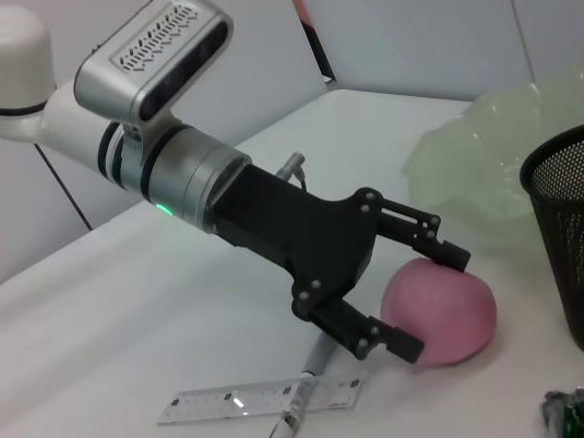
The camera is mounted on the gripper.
How far does pixel (69,107) lie from the point of view of this shot?
=> About 0.408 metres.
How far does pixel (73,418) lie from the point of view of this shot?
=> About 0.507 metres.
How far does pixel (455,334) lie from the point of view of this shot?
=> About 0.372 metres.
How far does pixel (424,186) lie from the point of view of this shot?
=> About 0.498 metres.
